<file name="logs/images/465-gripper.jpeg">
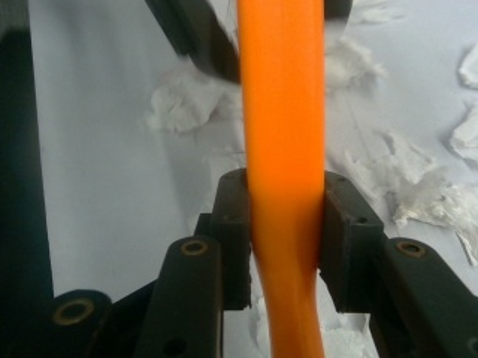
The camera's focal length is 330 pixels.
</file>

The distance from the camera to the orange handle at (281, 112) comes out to 81 mm.
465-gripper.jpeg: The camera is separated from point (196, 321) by 51 mm.
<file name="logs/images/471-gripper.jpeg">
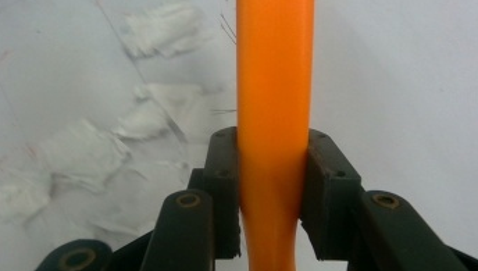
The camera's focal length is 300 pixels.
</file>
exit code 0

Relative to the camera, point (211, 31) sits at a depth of 243 mm.
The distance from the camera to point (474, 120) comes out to 237 mm.
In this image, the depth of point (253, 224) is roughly 94 mm.
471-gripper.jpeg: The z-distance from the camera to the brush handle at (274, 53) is 81 mm.
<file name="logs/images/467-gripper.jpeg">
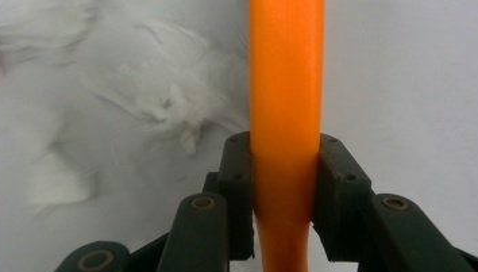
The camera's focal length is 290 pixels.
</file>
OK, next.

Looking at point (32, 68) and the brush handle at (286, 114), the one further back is point (32, 68).
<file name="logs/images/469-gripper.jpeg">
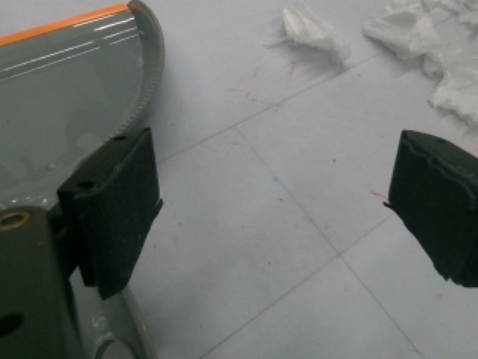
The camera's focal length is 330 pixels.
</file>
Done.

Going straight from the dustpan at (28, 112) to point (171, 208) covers 107 mm.
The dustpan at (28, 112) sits 194 mm from the camera.
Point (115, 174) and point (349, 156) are 139 mm apart.
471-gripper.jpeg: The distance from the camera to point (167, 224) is 63 mm.
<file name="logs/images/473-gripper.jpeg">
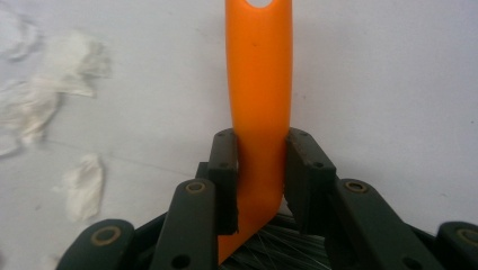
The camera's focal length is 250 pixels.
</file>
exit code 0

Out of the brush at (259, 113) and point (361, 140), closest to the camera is the brush at (259, 113).
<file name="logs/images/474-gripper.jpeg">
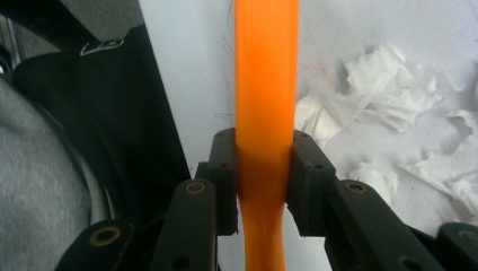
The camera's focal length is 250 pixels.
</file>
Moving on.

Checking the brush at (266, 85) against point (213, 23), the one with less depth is the brush at (266, 85).
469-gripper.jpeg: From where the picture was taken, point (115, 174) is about 80 mm away.
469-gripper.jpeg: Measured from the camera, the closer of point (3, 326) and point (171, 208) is point (3, 326).
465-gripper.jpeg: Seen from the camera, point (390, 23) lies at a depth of 234 mm.
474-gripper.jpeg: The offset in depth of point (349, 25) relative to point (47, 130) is -80 mm.
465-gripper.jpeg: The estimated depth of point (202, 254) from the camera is 69 mm.
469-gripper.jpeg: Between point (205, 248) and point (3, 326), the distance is 107 mm.
